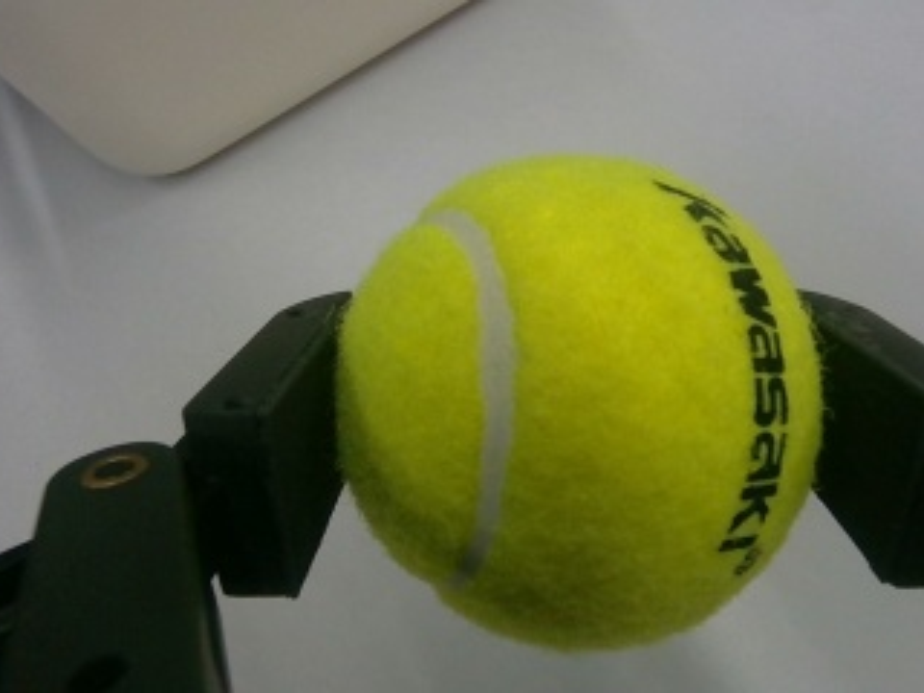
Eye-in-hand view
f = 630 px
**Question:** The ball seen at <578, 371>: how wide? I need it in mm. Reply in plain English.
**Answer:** The ball seen at <578, 371> has a width of 63 millimeters.

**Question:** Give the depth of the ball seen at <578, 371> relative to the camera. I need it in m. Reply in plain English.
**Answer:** The distance from the camera to the ball seen at <578, 371> is 0.07 meters.

